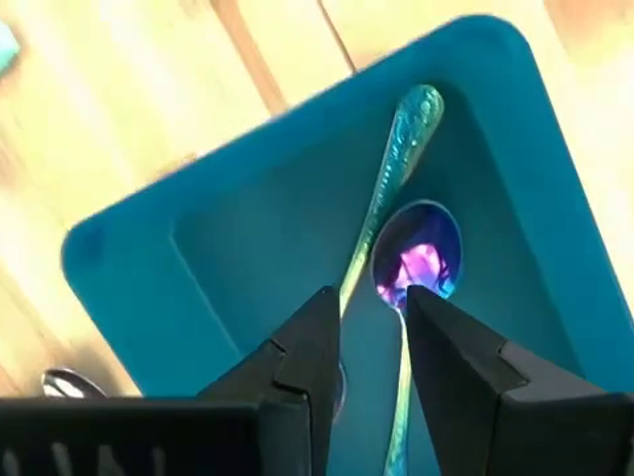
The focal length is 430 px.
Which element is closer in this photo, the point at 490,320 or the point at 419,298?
the point at 419,298

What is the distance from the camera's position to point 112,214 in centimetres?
17.1

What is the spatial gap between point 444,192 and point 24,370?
0.889 feet

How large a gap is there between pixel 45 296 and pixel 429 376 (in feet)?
0.817

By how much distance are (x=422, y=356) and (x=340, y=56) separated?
0.516ft

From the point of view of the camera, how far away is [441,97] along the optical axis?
7.74 inches

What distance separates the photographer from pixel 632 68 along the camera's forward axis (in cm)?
18.4

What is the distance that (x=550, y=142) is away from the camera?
0.491 feet

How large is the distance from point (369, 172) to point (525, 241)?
85 mm

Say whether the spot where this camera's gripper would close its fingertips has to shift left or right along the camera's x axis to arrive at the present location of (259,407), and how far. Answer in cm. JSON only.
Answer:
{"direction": "left", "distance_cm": 2.2}

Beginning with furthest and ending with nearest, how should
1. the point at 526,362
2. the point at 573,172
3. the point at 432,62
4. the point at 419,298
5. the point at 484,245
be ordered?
1. the point at 484,245
2. the point at 432,62
3. the point at 573,172
4. the point at 419,298
5. the point at 526,362

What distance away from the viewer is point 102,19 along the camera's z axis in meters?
0.215

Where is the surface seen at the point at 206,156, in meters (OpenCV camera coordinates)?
(-0.038, -0.028, 0.151)

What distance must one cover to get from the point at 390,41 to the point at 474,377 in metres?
0.173

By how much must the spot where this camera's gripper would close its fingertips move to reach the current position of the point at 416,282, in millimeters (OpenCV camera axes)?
(27, 0, 78)

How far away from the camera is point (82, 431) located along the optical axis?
3.5 centimetres

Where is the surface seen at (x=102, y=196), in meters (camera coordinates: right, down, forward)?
(-0.115, -0.022, 0.238)

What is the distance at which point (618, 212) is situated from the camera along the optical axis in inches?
7.84

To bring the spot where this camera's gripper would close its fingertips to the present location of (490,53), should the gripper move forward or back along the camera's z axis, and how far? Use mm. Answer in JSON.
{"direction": "forward", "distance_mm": 48}

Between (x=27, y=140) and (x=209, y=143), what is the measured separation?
100 mm

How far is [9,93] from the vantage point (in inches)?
9.09

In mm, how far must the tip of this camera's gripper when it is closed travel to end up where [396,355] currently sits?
136

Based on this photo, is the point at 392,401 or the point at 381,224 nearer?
the point at 381,224

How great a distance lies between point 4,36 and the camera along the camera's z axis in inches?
8.52

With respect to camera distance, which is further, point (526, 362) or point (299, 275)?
point (299, 275)

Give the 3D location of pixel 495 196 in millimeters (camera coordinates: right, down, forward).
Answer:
(87, -20, 205)

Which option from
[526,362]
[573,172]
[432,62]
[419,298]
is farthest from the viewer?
[432,62]
